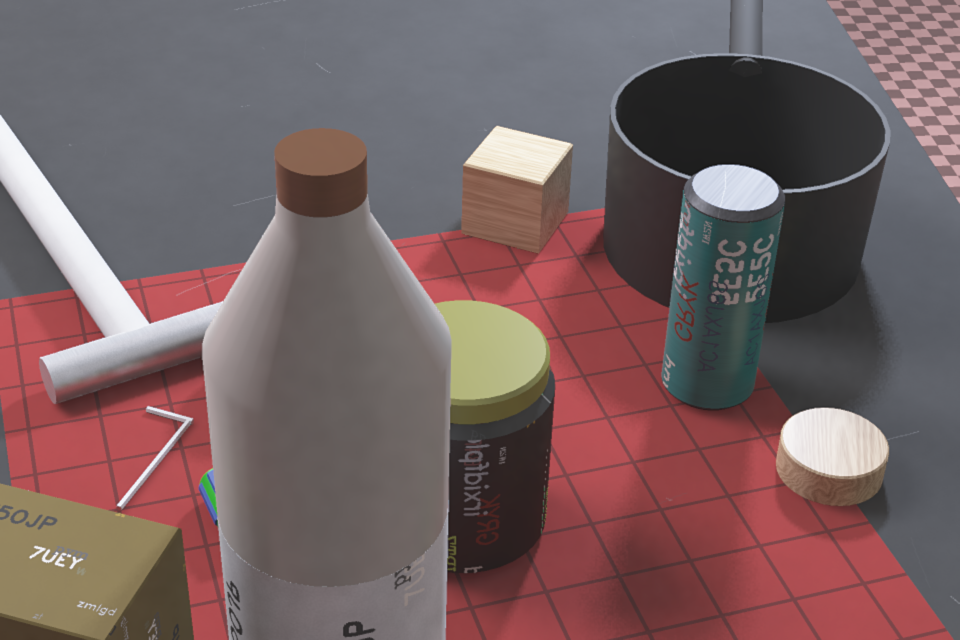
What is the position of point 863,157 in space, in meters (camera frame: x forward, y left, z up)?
(1.025, -0.243, 0.103)

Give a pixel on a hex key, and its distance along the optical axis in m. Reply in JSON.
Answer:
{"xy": [161, 454], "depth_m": 0.867}

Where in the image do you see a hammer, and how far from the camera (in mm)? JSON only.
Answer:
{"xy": [97, 293], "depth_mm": 947}

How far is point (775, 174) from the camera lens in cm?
109.5

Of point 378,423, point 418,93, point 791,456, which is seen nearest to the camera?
point 378,423

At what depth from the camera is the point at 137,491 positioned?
848 millimetres

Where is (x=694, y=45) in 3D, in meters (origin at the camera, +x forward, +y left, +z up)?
(1.273, -0.168, 0.215)

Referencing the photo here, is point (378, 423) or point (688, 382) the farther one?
point (688, 382)

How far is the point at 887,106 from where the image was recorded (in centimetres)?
120.2

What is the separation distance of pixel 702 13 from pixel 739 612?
2.163ft

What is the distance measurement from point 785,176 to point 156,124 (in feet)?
1.449

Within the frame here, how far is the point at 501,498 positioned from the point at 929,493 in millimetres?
246

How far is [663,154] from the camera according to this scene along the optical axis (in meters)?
1.085

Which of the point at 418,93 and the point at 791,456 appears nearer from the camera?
the point at 791,456

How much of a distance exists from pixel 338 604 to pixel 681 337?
0.353 m

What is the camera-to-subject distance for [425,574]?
0.608m

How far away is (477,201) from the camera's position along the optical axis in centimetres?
102.9

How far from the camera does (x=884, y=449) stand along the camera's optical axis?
2.817ft

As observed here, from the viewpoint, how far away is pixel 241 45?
1.252 metres
